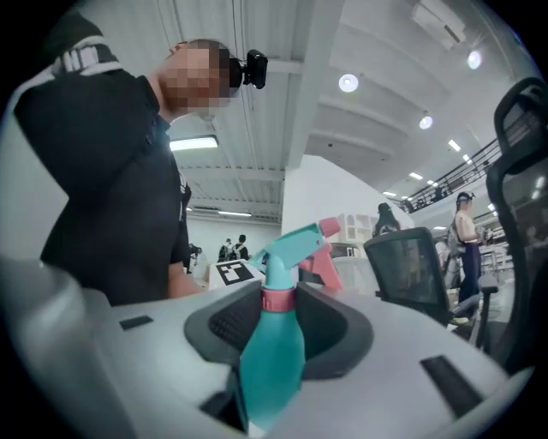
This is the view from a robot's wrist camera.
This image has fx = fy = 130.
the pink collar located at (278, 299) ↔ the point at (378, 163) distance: 22.6 ft
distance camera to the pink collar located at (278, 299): 0.3 ft
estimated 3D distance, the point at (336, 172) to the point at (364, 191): 2.9 ft
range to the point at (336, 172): 10.4 ft
